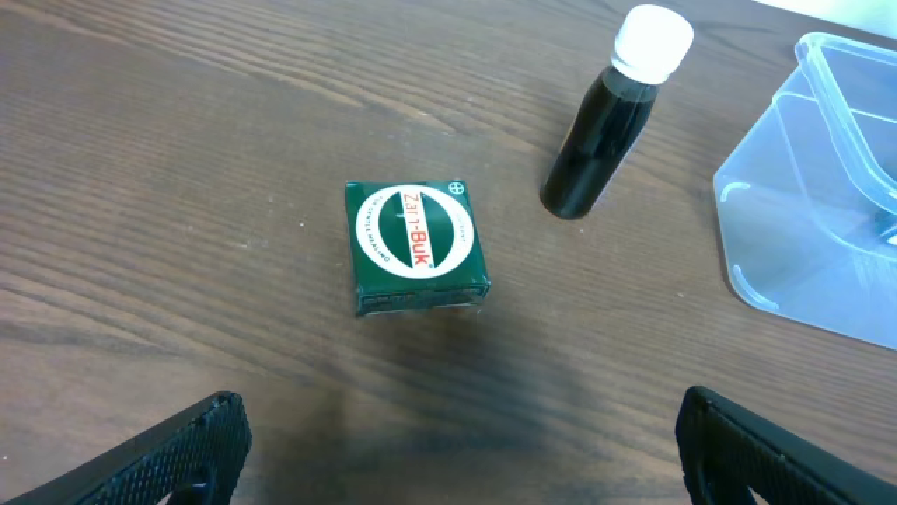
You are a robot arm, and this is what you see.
If the camera image were mistakenly flipped horizontally, would the white cap located at x=655, y=35 appear to the right or left of the gripper?
left

Imagine arms parked at each side of the frame. Which arm, left or right, would need to stretch more to reach the white cap located at x=655, y=35?
left

